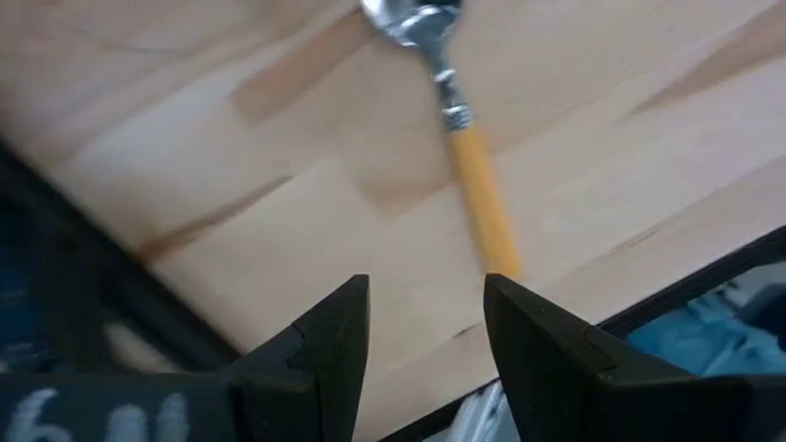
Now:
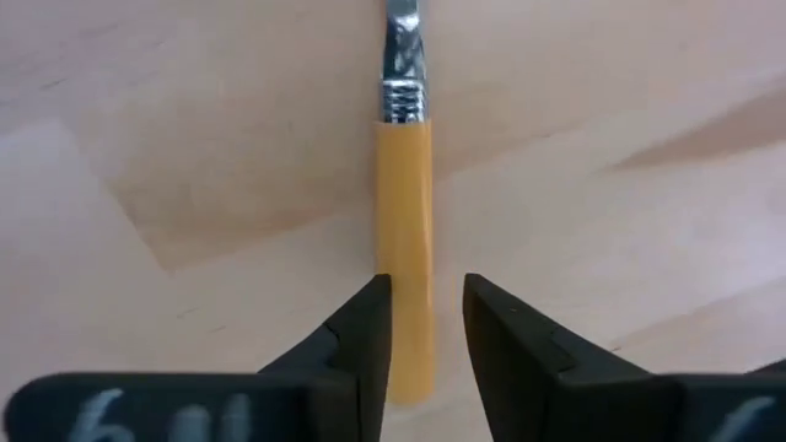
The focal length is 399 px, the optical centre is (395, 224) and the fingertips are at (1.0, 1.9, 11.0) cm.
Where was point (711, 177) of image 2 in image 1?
[697, 105]
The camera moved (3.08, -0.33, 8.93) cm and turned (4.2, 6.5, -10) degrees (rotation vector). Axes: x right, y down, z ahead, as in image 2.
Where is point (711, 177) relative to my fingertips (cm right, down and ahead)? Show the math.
In image 1: (697, 105)
Lens distortion: small
Without the rotation = (697, 105) rotated by (-4.2, -6.5, 10) degrees = (640, 189)
Disparity in x = 640 - 711 = -71 px
Pixels from centre = 640 - 395 = 245 px
Depth = (focal length * move right - pixels from centre * move ahead) / disparity = (399 * 3.08 - 245 * 8.93) / (-71) = (1228.92 - 2187.85) / (-71) = -958.93 / (-71) = 13.5 cm
Right of the camera = (x - centre x) * depth / focal length = (711 - 395) * 13.5 / 399 = 10.7 cm
Down from the camera = (y - centre y) * depth / focal length = (177 - 224) * 13.5 / 399 = -1.6 cm
From the fingertips = (right, down, depth) - fingertips = (10.7, -1.6, 13.5) - (1.0, 1.9, 11.0) = (9.7, -3.5, 2.5) cm
Between the fingers? no
